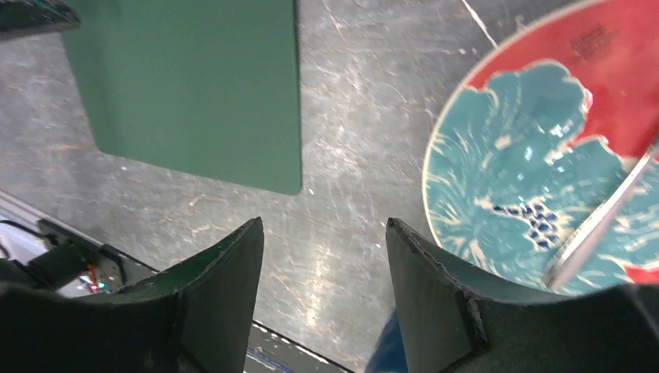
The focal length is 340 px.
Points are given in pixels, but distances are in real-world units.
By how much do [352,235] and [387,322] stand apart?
0.10 meters

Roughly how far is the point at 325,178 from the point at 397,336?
15.4cm

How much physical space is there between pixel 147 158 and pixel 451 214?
13.56 inches

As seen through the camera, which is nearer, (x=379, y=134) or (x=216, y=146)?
(x=379, y=134)

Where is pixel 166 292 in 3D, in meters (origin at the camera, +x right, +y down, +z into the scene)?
(-0.034, 0.022, 0.071)

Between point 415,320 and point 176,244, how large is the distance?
1.370 feet

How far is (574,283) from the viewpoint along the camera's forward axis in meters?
0.24

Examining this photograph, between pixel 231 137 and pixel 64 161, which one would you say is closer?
pixel 231 137

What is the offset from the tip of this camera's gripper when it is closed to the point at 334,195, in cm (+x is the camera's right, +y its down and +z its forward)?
(0.8, -1.0, 15.9)

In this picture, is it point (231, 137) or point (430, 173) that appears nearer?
point (430, 173)

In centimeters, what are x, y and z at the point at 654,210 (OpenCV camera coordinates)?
(20.0, 1.4, 20.4)

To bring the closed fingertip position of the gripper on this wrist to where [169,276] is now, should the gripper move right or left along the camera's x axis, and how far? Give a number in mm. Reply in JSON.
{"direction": "left", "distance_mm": 38}

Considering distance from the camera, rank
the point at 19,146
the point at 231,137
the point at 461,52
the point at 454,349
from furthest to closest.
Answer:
the point at 19,146
the point at 231,137
the point at 461,52
the point at 454,349

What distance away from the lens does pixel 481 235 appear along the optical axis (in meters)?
0.26

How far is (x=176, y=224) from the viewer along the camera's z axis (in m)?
0.43

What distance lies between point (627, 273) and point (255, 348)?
42.7cm

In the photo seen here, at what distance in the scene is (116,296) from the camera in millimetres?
63

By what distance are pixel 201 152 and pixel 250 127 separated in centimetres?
7.7

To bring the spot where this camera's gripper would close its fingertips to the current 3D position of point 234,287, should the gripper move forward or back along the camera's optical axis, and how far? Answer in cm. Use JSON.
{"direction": "back", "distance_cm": 4.7}

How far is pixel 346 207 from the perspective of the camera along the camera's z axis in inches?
12.14

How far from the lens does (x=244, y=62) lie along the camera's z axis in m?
0.29

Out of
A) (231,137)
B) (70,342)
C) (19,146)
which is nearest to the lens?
(70,342)

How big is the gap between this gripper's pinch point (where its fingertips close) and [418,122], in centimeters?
13.7

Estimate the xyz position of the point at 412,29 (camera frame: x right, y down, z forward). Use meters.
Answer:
(0.057, -0.106, 0.225)

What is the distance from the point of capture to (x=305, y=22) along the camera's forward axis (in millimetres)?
253

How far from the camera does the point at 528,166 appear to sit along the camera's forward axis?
222mm

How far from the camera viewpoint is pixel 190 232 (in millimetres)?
424
